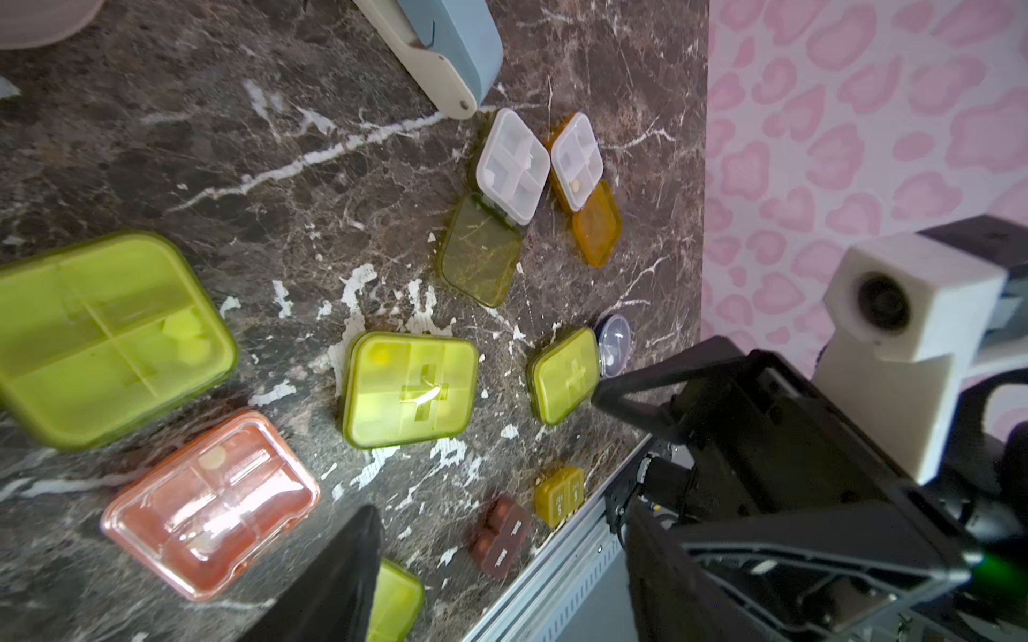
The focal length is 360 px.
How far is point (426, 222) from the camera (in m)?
0.259
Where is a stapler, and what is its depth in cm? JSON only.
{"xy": [439, 50], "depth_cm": 21.4}
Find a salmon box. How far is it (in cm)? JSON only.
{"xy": [212, 503], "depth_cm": 17.5}
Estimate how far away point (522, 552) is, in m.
0.380
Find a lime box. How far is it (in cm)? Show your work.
Pixel: (410, 389)
Edge pixels: (406, 444), (414, 335)
Size in the image = sqrt((414 - 406)^2 + (444 - 335)^2) = 109 px
Physical size ≈ 6.9 cm
Distance = focal length * physical size / size in the image = 360 * 6.9 / 109 = 22.8 cm
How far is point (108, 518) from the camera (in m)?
0.151
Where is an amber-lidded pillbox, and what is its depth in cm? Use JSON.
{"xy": [577, 154], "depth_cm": 33.7}
